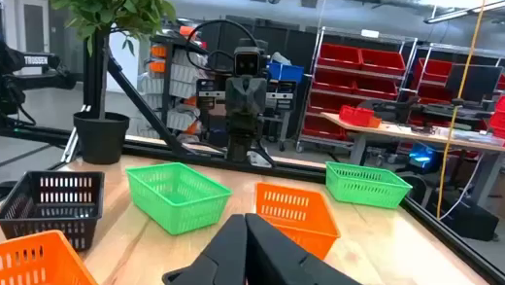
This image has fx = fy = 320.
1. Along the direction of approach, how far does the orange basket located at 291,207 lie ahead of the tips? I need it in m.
0.379
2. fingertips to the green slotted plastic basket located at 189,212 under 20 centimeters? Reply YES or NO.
NO
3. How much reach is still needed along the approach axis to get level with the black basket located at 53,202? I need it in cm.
33.6
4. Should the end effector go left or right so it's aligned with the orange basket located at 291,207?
right
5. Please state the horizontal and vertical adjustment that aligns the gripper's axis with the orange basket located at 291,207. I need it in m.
0.123 to the right; 0.185 down
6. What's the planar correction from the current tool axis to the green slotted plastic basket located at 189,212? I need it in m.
0.041 to the left; 0.148 down
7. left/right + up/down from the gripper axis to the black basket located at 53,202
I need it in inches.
9.9 to the left; 6.1 down
